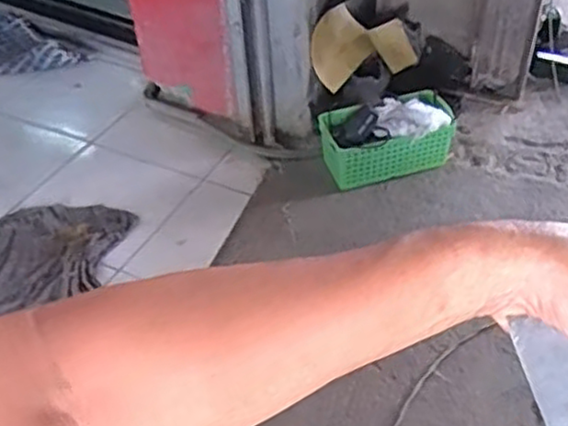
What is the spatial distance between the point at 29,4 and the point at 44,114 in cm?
62.0

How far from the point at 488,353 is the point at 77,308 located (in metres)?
1.06

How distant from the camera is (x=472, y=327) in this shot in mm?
1298

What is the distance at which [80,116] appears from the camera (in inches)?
74.15

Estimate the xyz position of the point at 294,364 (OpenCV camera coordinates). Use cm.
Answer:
(0.5, 7.3, 34.4)

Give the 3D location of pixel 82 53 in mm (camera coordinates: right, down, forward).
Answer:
(-546, -434, 2078)

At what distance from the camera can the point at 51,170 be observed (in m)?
1.73

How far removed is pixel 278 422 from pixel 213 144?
80.5 centimetres

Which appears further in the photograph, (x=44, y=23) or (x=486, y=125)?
(x=44, y=23)

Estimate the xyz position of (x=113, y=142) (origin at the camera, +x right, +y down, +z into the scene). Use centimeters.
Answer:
(-40.7, -16.7, 180.7)

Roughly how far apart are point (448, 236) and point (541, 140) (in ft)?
5.14

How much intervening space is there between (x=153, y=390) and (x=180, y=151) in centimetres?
143.9

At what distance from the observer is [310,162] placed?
1.68 meters

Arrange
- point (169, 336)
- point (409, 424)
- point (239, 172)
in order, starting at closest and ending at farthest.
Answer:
point (169, 336)
point (409, 424)
point (239, 172)

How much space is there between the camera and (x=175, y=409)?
0.33m

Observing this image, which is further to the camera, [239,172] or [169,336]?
[239,172]

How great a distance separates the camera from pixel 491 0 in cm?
187.6

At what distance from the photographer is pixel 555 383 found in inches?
15.08

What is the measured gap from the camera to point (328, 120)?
161.8cm

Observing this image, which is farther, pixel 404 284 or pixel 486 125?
pixel 486 125

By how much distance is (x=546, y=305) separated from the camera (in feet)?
1.19

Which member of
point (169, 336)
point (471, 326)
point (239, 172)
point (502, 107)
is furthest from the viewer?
point (502, 107)

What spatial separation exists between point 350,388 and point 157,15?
104.6 cm
